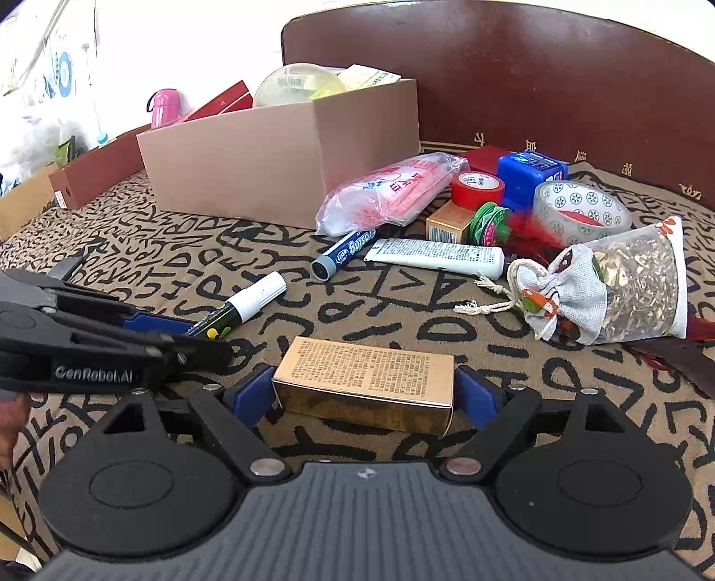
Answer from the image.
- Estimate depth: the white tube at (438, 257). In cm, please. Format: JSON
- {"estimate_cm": 23.6}
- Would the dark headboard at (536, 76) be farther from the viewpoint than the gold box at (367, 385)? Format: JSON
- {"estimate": true}
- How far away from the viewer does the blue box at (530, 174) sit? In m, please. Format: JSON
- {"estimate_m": 0.264}
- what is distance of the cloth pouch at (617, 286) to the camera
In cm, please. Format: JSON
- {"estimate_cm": 14.4}
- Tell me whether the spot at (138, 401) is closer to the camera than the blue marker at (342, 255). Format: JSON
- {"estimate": true}
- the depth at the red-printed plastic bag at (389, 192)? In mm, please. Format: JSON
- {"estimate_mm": 239}
